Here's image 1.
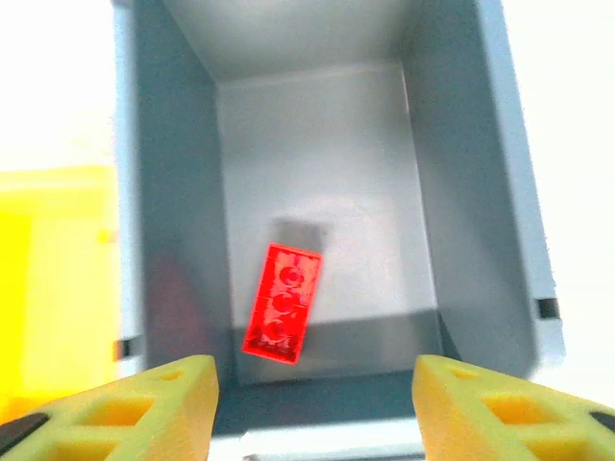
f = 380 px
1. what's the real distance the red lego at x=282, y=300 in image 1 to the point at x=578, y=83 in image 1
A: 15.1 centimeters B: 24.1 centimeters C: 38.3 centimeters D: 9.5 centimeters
B
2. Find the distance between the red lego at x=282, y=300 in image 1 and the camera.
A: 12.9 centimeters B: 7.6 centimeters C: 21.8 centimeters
C
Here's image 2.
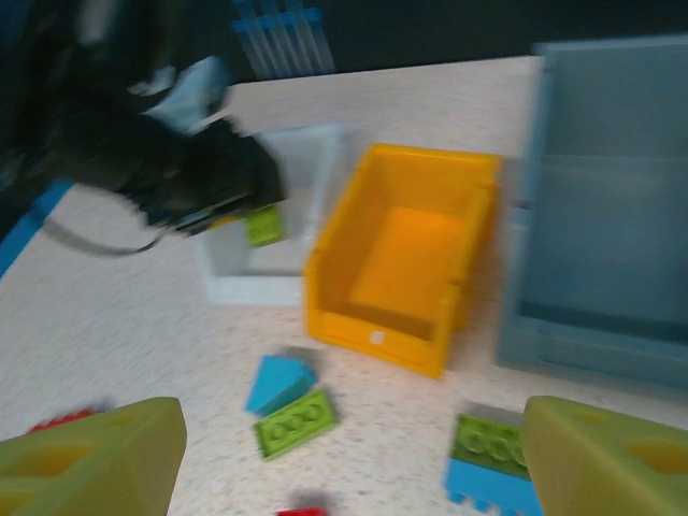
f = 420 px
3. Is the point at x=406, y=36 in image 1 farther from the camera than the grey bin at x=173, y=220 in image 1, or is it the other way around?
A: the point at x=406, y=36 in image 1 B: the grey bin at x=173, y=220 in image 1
A
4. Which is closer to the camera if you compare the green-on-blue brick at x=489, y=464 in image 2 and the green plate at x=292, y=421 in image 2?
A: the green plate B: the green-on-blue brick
B
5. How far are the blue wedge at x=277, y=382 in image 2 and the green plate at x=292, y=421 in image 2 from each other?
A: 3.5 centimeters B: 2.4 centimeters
A
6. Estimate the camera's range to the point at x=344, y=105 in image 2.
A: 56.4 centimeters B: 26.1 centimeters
A
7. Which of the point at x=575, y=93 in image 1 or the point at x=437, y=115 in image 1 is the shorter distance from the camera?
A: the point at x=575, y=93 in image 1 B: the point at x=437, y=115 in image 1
B
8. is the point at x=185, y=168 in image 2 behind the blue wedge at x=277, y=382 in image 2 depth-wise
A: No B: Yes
A
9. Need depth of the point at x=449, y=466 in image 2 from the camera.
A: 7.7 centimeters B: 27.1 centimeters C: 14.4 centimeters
B
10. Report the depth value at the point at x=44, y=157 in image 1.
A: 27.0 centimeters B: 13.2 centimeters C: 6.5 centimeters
A
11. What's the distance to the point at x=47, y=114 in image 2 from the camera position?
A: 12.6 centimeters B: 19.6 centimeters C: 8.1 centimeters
B
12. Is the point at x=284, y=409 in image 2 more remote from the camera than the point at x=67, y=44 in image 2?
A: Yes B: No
A
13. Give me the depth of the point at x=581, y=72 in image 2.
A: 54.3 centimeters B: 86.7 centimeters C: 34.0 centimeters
C
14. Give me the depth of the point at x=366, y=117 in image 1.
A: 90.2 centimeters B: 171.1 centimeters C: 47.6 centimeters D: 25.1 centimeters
D
